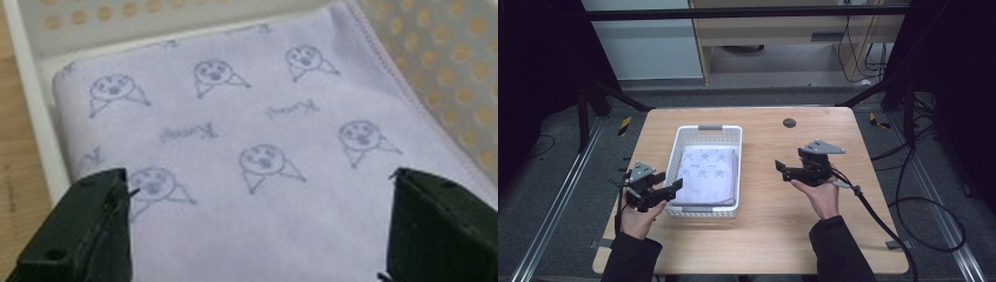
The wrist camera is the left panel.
Would you say the folded cloth at (261, 223) lies more than 120mm from where the camera is?
(a) No
(b) Yes
Answer:
b
Depth reading at the spot at (352, 64)?
(a) 288mm
(b) 1147mm
(c) 575mm
Answer:
a
Let me know how far beyond the spot at (473, 268) the spot at (434, 51) sits along the viewing direction.
(a) 205mm
(b) 334mm
(c) 544mm
(d) 126mm
Answer:
a
depth from camera for the spot at (41, 273)
(a) 299mm
(b) 141mm
(c) 634mm
(d) 66mm
Answer:
d
Kindly provide the distance between the spot at (380, 145) and the folded cloth at (261, 223).
(a) 39mm
(b) 76mm
(c) 20mm
Answer:
b
From where this photo was taken, how far away is the spot at (126, 79)?
(a) 254mm
(b) 162mm
Answer:
a
